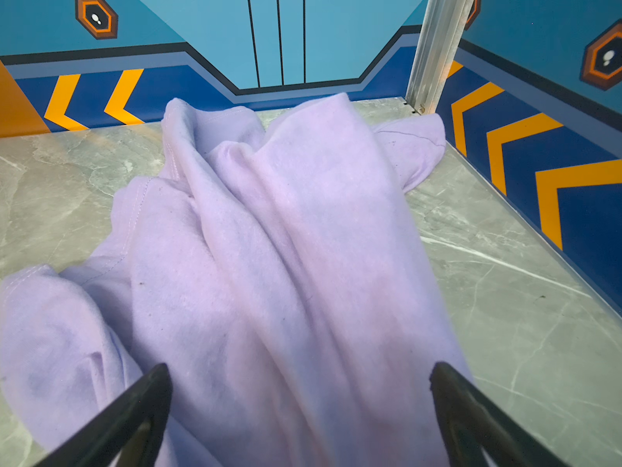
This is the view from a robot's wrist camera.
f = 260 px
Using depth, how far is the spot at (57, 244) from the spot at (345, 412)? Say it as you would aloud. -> eleven inches
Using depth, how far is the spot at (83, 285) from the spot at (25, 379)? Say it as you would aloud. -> two inches
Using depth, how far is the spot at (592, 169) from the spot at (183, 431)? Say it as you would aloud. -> fifteen inches
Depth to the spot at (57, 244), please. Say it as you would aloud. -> nine inches
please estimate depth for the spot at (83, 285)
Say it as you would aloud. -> seven inches
